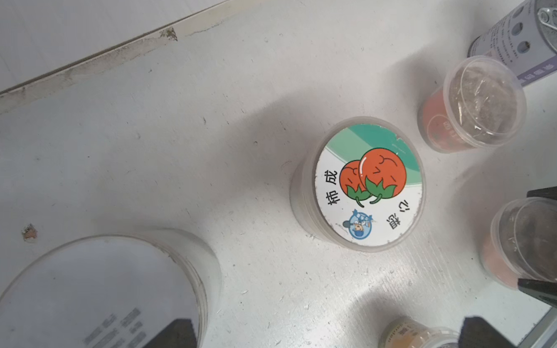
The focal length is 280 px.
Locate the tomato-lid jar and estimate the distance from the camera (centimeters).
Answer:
[359,184], 17.4 centimeters

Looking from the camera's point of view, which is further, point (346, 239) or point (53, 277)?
point (346, 239)

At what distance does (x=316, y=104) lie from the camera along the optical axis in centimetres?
26.9

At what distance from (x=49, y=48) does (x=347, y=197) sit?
197 mm

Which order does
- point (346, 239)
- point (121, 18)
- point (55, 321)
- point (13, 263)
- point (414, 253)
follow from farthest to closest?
point (414, 253) → point (13, 263) → point (121, 18) → point (346, 239) → point (55, 321)

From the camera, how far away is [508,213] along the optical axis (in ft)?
0.75

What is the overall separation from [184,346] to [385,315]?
21.8cm

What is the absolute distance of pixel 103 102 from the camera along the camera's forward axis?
248 mm

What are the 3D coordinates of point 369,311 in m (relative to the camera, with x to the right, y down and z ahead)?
(0.085, 0.118, 0.250)

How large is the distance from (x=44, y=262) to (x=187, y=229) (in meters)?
0.11

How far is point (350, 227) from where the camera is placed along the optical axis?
170 mm

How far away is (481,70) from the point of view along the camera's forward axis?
225 mm

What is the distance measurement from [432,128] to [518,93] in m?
0.08

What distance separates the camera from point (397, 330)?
0.23m

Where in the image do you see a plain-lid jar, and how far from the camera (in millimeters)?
(85, 310), 139 millimeters

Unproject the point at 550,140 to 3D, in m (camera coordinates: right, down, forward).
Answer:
(0.331, -0.038, 0.298)

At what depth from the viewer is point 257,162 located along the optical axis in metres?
0.26

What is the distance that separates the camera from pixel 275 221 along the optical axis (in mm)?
251

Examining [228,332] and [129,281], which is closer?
[129,281]
